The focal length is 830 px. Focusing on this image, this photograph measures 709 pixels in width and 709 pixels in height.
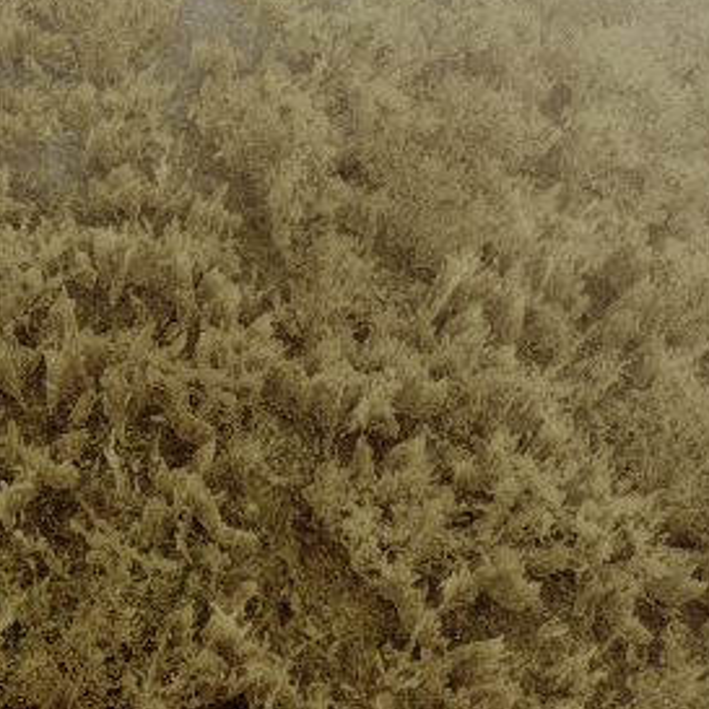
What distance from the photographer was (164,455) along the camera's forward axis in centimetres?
370

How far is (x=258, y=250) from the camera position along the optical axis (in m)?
4.52

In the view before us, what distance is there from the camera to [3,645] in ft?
10.2

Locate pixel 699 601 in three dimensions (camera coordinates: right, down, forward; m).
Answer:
(1.53, 1.05, 4.13)

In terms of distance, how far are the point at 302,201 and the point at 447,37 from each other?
7.89 ft

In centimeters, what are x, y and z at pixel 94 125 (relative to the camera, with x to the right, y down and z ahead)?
(-143, -126, 431)

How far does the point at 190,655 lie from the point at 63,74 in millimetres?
3302

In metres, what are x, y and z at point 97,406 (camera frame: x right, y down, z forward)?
(-1.16, 0.21, 3.72)

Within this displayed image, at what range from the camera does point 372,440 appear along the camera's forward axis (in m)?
4.07

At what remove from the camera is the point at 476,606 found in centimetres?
377

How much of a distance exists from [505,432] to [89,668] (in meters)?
1.92

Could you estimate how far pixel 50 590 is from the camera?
3259mm

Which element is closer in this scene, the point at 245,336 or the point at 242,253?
the point at 245,336

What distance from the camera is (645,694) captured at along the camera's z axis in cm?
369

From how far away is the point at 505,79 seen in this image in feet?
19.0

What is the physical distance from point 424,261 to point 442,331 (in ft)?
1.55

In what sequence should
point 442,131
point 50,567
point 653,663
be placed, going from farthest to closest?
point 442,131 > point 653,663 > point 50,567

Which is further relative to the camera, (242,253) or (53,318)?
(242,253)

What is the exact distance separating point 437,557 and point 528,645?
54 centimetres

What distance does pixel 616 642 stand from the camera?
153 inches

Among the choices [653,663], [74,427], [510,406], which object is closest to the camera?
[74,427]

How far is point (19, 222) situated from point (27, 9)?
5.17 feet

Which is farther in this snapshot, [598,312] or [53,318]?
[598,312]
